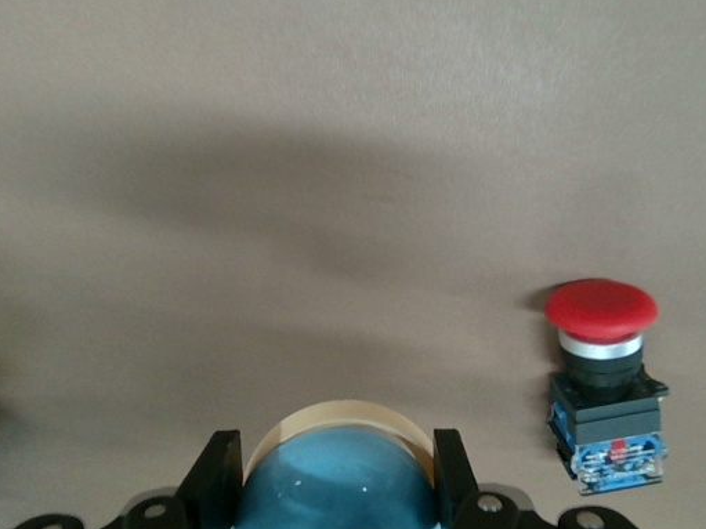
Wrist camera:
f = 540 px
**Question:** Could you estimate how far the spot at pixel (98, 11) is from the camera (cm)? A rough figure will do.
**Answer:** 18

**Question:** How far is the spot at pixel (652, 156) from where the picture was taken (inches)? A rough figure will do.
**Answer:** 8

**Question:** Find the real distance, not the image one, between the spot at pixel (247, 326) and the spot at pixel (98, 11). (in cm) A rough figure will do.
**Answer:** 12

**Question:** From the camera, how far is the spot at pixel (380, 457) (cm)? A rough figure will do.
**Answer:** 13

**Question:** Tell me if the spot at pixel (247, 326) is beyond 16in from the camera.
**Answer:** nope

